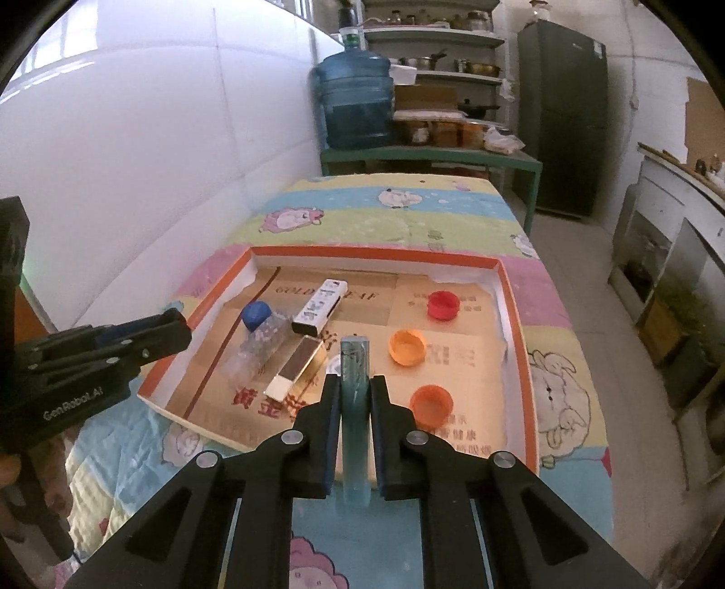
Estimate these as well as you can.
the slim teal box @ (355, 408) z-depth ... 10.9 cm
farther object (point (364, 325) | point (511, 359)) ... Point (364, 325)
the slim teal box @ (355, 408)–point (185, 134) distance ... 45.8 cm
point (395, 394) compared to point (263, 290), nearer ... Point (395, 394)
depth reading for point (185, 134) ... 31.0 cm
